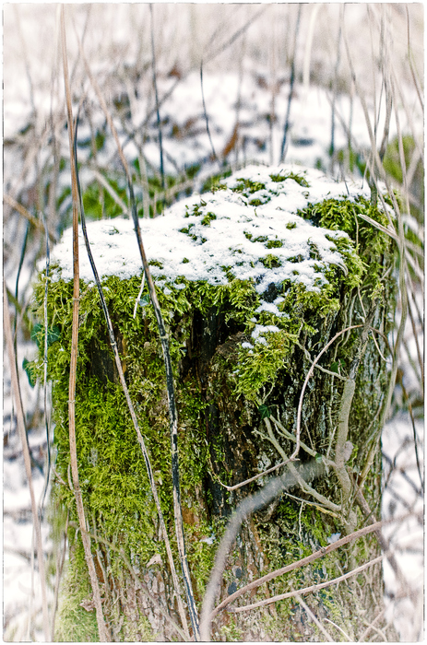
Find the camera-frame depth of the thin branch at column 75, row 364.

around 10.6 inches

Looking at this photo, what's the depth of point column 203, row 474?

around 11.5 inches

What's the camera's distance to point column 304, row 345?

around 11.2 inches

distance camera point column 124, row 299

around 11.0 inches

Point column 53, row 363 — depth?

around 11.8 inches

